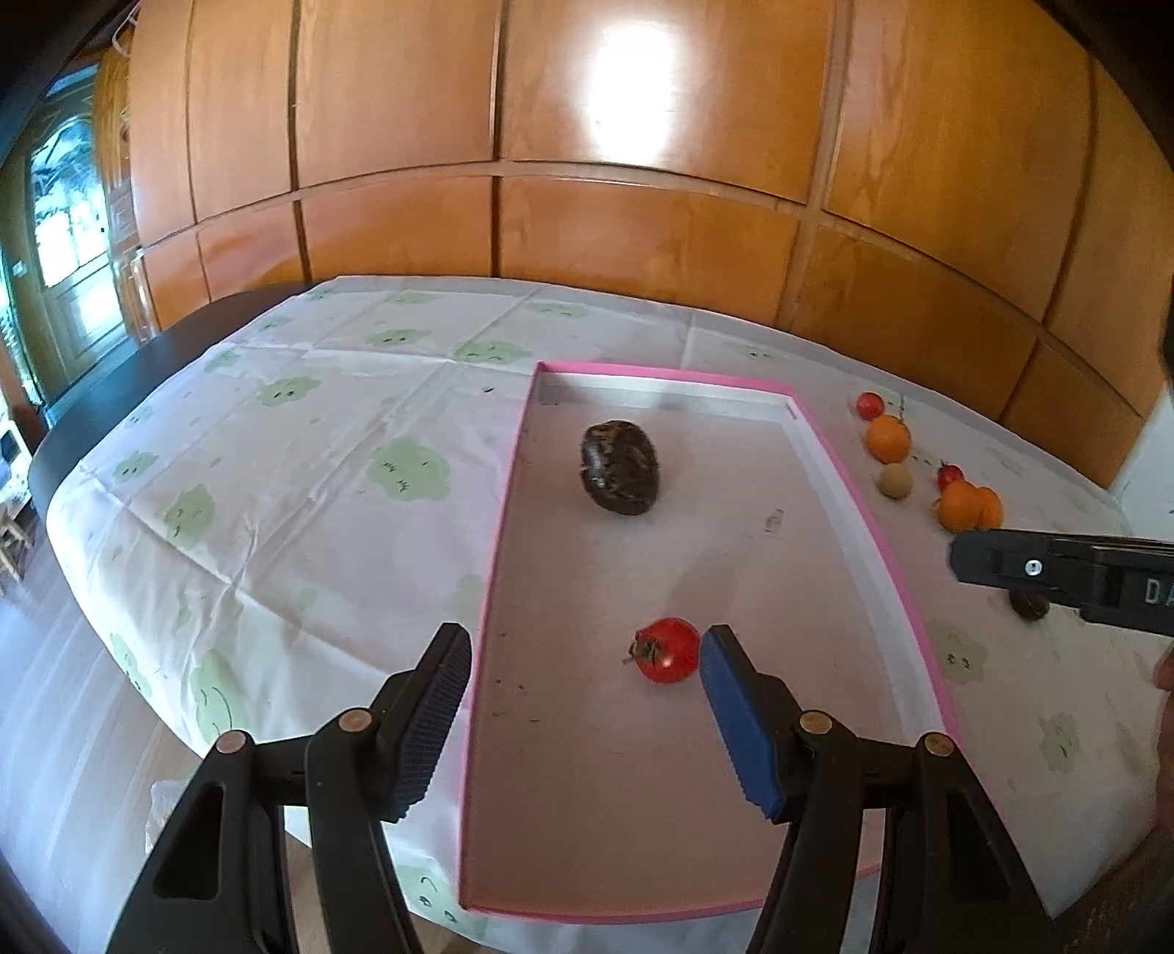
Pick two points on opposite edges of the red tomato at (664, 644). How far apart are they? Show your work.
Real size ≈ 2.4 cm
Edges: (664, 618), (664, 684)
Apparent size = 684 - 618 = 66 px
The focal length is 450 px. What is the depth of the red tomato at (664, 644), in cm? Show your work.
Distance = focal length × real size / apparent size = 450 × 2.4 / 66 = 16.4 cm
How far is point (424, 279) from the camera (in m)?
0.52
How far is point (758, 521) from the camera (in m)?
0.24
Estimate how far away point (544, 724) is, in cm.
15.4
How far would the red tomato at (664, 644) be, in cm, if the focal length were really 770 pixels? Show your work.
Distance = focal length × real size / apparent size = 770 × 2.4 / 66 = 28.0 cm
